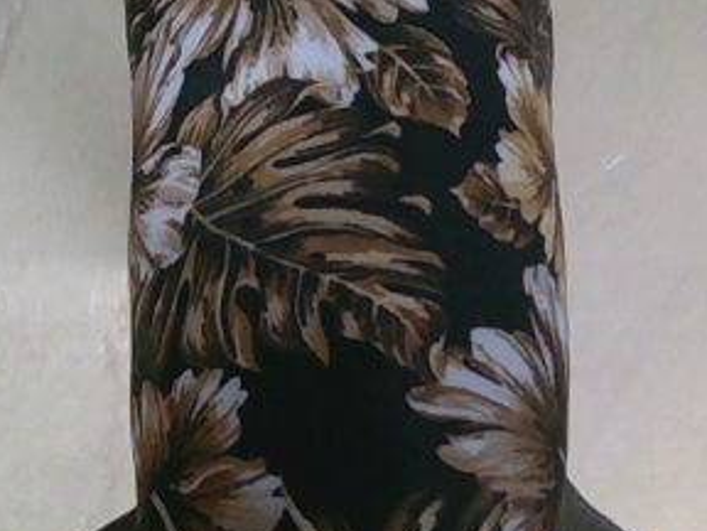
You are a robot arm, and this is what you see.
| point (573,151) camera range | 286 mm |
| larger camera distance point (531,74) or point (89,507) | point (89,507) |
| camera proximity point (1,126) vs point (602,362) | point (1,126) |
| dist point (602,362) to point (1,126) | 177 mm |
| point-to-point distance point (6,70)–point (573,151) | 145 mm |
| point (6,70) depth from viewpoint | 240 mm |
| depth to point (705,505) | 339 mm |
